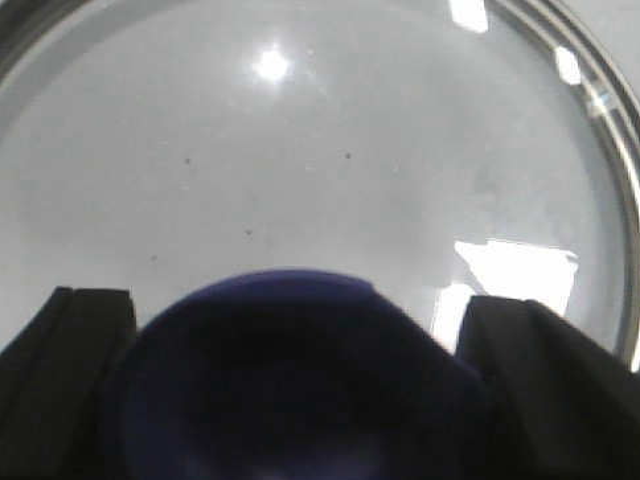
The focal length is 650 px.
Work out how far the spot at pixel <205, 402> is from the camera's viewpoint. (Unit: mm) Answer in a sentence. The spot at pixel <205, 402> lies at roughly 98 millimeters from the camera.
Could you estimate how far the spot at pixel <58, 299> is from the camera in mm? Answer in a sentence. The distance from the camera to the spot at pixel <58, 299> comes out to 98 millimeters.
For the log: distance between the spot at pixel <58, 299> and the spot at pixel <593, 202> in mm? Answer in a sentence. In the real scene, the spot at pixel <58, 299> and the spot at pixel <593, 202> are separated by 119 millimeters, point to point.
